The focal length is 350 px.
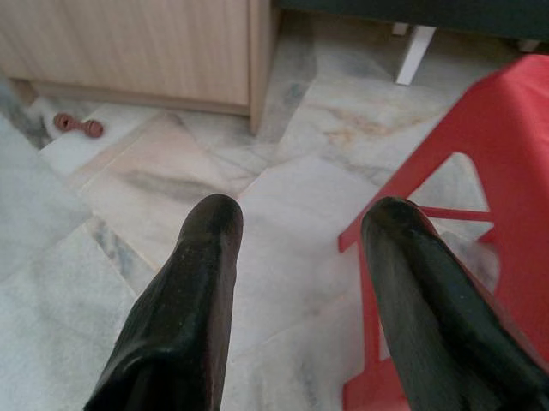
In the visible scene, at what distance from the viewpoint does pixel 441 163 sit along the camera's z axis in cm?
37.8

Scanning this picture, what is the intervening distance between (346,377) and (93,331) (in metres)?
0.43

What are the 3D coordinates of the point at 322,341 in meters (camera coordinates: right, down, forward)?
(0.080, 0.237, 0.595)

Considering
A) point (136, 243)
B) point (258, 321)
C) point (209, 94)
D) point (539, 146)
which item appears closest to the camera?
point (539, 146)

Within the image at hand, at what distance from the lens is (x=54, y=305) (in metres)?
0.61

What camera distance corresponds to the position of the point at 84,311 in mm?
603

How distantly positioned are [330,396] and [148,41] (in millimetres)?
698

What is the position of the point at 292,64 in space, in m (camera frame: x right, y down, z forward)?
(0.047, -0.396, 0.982)

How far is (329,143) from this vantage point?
83.6 cm

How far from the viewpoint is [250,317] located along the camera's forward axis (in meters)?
0.61

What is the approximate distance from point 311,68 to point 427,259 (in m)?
0.99

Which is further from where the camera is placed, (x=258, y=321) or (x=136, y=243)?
(x=136, y=243)

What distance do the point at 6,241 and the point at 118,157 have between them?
0.875 feet

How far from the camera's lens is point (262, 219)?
2.351 ft

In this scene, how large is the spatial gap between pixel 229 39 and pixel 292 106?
1.000 feet

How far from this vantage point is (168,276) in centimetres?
6.4

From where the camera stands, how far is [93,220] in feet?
2.28

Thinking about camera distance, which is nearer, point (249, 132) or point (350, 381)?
point (350, 381)

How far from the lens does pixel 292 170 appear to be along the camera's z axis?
2.582 ft

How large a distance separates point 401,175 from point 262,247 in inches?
12.36

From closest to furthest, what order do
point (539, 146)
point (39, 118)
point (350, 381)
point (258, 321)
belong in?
1. point (539, 146)
2. point (350, 381)
3. point (258, 321)
4. point (39, 118)

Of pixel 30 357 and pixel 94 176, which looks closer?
pixel 30 357

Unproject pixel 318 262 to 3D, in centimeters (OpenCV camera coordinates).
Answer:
(8.3, 11.3, 67.1)
